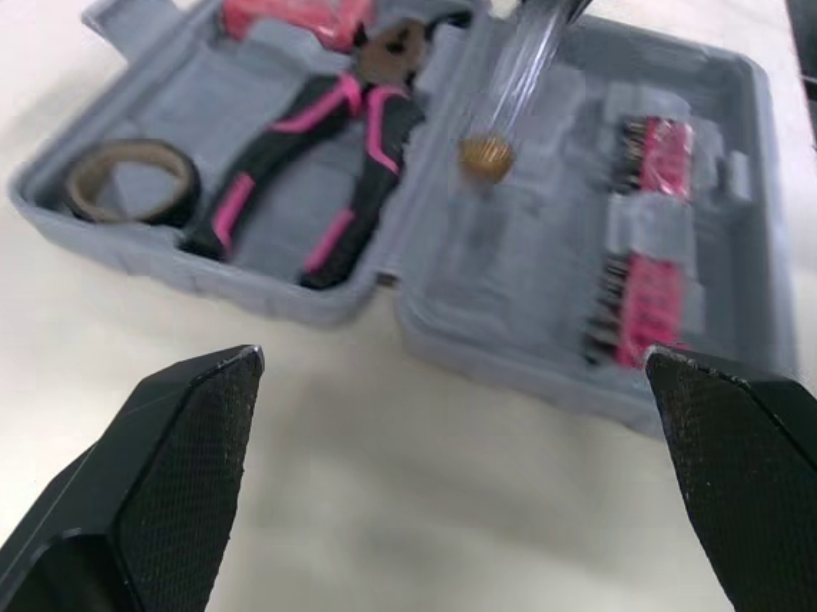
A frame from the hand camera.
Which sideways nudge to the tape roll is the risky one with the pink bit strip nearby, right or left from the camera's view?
right
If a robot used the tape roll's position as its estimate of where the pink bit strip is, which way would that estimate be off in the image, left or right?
left
